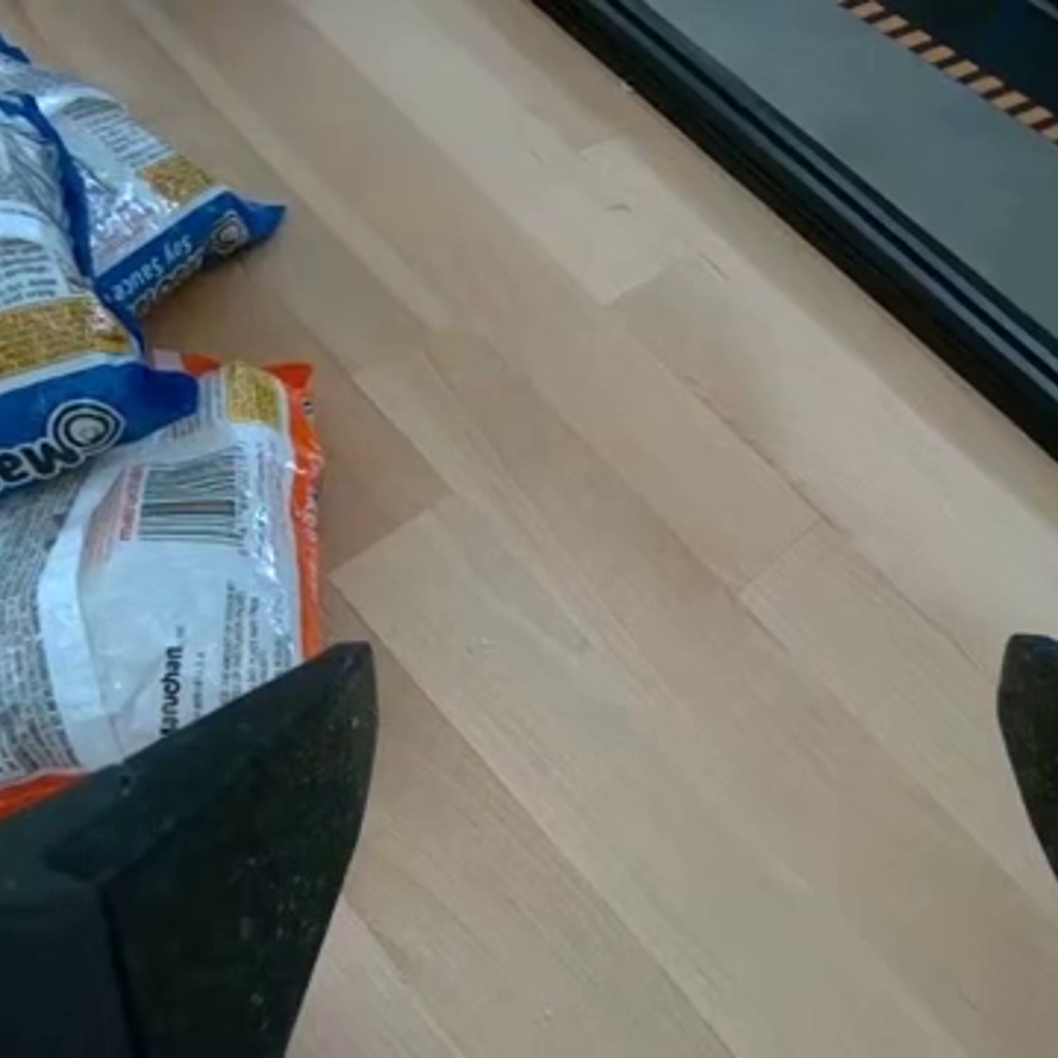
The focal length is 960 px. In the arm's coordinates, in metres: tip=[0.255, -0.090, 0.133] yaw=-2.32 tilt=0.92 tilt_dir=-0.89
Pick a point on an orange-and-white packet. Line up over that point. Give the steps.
Orange-and-white packet: at (45, 636)
Where the gripper would land: (530, 909)
Offset right in the image ≈ -0.107 m
Offset up in the image ≈ 0.039 m
Image right, in the arm's axes = (cos(yaw), sin(yaw)) = (cos(-2.32), sin(-2.32)) = (-0.681, -0.732)
Image up, in the arm's axes = (-sin(yaw), cos(yaw)) = (0.732, -0.681)
Move = offset right × image right + offset up × image up = -0.107 × (-0.681, -0.732) + 0.039 × (0.732, -0.681) = (0.101, 0.052) m
Goal = tip + move = (0.255, -0.090) + (0.101, 0.052) = (0.356, -0.038) m
Distance to move = √(0.101² + 0.052²) = 0.114 m
Lined up before the move (within 0.02 m)? 0.114 ≥ 0.02, so no
